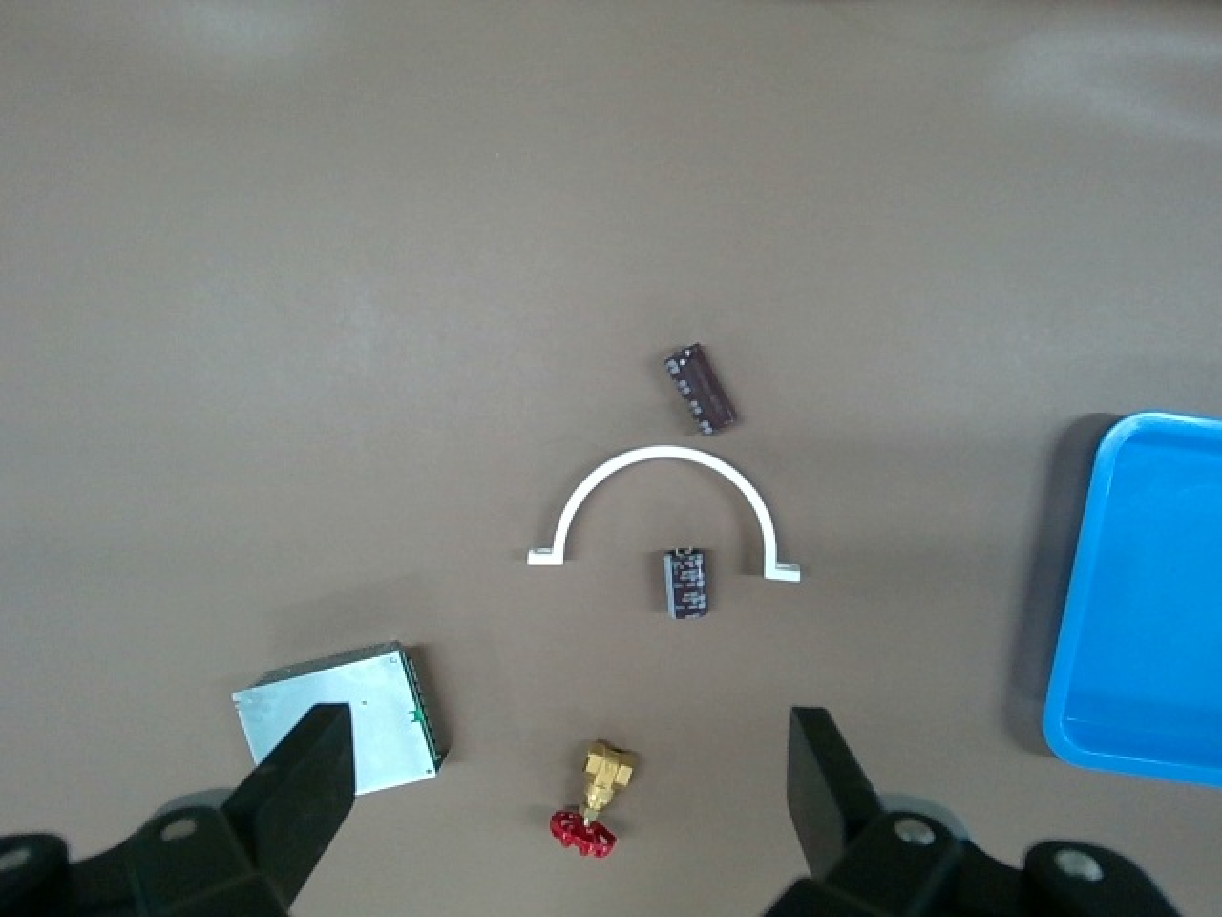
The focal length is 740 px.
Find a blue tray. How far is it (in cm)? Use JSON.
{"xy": [1135, 688], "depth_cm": 56.2}
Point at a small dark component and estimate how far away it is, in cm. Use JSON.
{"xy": [690, 367], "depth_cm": 52.0}
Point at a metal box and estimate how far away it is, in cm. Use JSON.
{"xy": [371, 679], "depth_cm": 53.4}
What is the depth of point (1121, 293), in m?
0.535
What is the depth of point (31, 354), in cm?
55.4
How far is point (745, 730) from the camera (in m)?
0.573
